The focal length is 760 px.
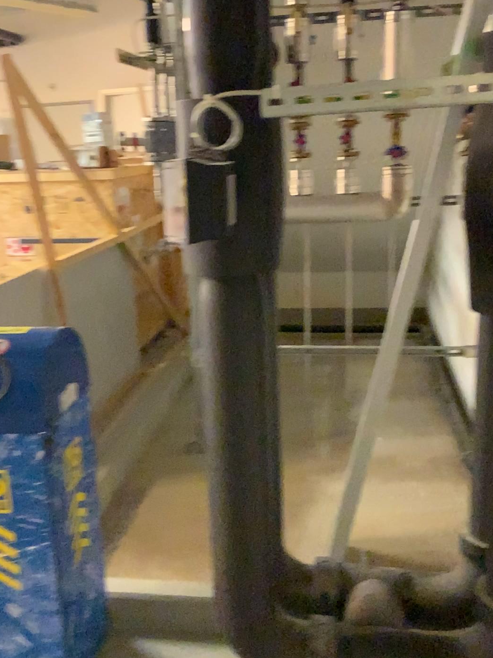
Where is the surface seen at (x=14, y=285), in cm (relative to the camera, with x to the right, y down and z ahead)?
(-110, -21, 359)

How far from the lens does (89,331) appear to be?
4.30 metres

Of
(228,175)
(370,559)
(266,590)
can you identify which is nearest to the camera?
(228,175)

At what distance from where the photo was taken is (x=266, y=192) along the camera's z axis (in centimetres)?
153

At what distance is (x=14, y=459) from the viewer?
79.2 inches

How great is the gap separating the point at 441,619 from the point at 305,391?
2096mm

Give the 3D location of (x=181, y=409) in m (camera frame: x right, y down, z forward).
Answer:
(-0.38, 0.47, 4.42)

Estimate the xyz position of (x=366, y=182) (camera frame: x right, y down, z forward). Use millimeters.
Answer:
(540, -660, 3432)

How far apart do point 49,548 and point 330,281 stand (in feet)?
6.71

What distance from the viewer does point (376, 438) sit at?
3.83 m

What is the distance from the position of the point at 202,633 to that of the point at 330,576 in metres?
0.58

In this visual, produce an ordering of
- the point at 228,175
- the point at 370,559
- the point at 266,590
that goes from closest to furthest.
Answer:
the point at 228,175 → the point at 266,590 → the point at 370,559

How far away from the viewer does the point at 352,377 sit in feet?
12.9

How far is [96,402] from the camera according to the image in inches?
170

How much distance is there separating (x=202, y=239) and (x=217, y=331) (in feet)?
0.73

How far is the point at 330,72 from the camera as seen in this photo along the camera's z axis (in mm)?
3984

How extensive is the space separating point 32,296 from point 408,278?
6.42 feet

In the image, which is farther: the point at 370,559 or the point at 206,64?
the point at 370,559

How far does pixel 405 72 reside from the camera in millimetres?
3890

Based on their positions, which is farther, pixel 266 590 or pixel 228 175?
pixel 266 590

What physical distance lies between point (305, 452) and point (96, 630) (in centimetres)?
159

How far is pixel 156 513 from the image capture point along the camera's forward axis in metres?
3.25
